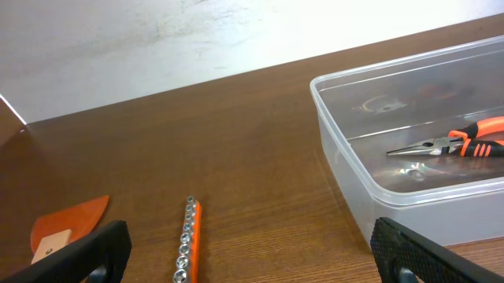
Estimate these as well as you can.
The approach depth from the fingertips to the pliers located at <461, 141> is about 19.3 cm.
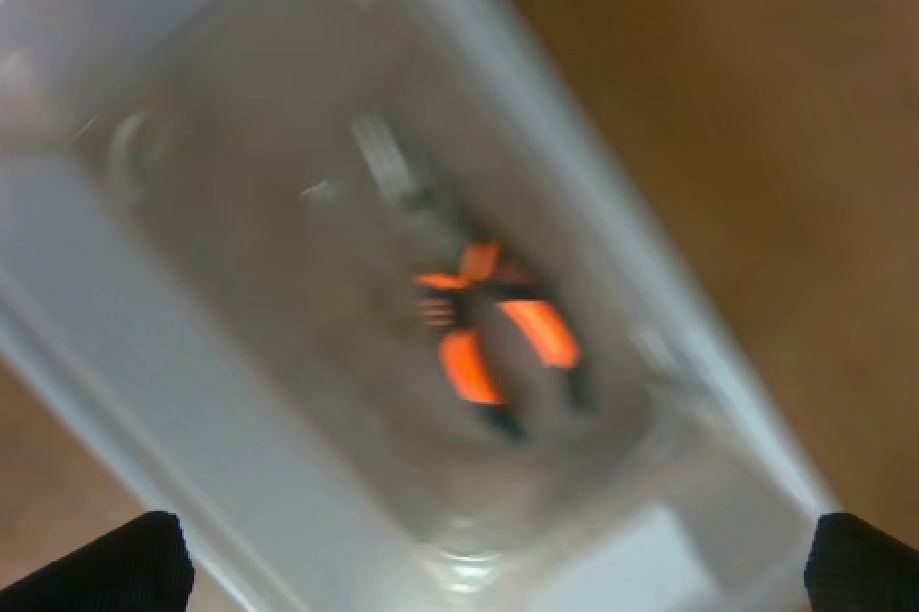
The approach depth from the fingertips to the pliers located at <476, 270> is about 21.7 cm.
